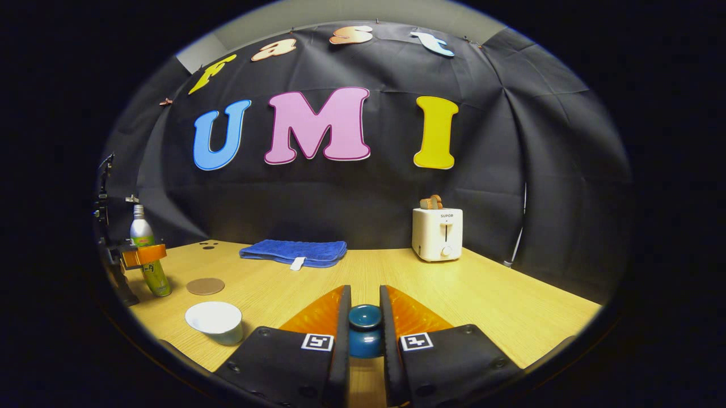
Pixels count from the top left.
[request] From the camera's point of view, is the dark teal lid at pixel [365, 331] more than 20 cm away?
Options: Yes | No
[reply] No
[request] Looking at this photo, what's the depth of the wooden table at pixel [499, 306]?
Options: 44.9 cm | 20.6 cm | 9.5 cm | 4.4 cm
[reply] 20.6 cm
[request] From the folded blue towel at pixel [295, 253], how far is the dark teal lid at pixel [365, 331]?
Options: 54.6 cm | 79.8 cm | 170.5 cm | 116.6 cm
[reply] 54.6 cm
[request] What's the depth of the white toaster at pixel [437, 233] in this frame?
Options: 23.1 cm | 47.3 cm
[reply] 47.3 cm
